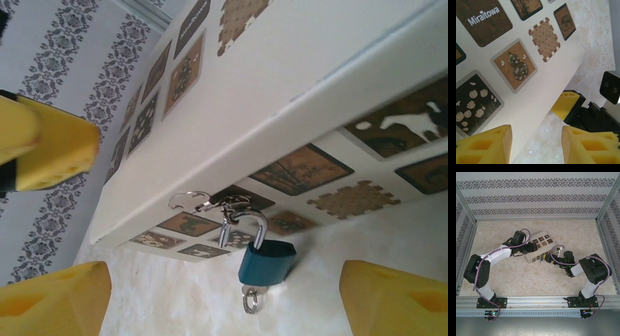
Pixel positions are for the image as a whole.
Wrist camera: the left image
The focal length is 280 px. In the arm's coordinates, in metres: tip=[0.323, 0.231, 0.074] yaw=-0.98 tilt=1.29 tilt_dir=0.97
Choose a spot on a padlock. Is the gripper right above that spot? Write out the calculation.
Padlock: at (266, 261)
Going straight down, the gripper lands at: (335, 300)
Gap right in the picture ≈ -0.018 m
Gap up in the picture ≈ 0.018 m
Picture right, in the arm's axes = (cos(yaw), sin(yaw)) = (cos(-0.98), sin(-0.98)) = (0.557, -0.830)
Picture up, in the arm's axes = (-sin(yaw), cos(yaw)) = (0.830, 0.557)
Move = gap right * picture right + gap up * picture up = -0.018 * (0.557, -0.830) + 0.018 * (0.830, 0.557) = (0.005, 0.025) m
New position = tip + move = (0.323, 0.231) + (0.005, 0.025) = (0.328, 0.256) m
Length of the move = sqrt(0.005^2 + 0.025^2) = 0.025 m
Lined up (within 0.02 m)? 0.025 >= 0.02, so no
